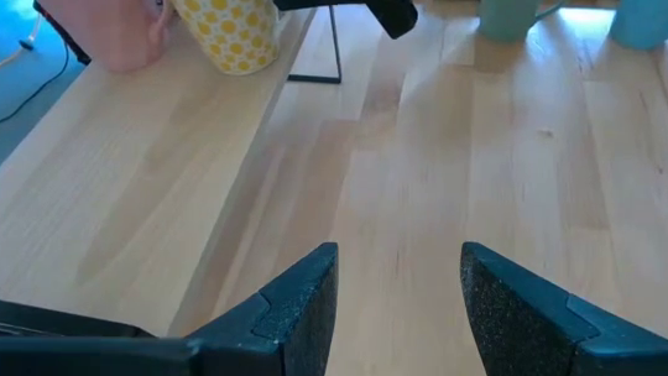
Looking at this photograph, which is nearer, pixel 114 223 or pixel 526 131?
pixel 114 223

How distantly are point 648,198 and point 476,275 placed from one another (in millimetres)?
430

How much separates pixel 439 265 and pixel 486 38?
0.374 meters

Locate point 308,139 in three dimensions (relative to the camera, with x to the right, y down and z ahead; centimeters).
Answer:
(-3.1, -6.2, 50.9)

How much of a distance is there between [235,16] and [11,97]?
219.5 cm

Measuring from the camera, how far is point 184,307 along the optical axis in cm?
24.8

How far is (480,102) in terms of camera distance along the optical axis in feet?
1.667

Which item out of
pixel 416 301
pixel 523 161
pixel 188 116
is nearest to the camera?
pixel 188 116

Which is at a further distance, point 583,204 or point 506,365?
point 583,204

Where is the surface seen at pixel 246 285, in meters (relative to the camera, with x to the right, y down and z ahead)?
(-0.086, 0.097, 0.407)

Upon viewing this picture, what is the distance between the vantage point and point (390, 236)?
1.363 ft

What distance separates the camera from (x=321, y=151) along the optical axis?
494 mm

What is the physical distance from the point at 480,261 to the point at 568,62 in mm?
562

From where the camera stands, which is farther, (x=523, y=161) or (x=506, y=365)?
(x=523, y=161)

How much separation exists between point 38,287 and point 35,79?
2228 mm

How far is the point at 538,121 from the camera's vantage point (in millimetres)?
476

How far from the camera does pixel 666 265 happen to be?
358 millimetres

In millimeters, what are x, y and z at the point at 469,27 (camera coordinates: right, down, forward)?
(208, -246, 600)

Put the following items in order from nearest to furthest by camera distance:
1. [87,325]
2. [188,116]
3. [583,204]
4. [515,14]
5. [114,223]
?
[87,325], [114,223], [188,116], [583,204], [515,14]

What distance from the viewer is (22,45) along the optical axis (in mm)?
2179

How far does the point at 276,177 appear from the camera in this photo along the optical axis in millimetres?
480

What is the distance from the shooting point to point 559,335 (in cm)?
5.9

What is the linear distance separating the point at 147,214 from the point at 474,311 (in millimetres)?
252
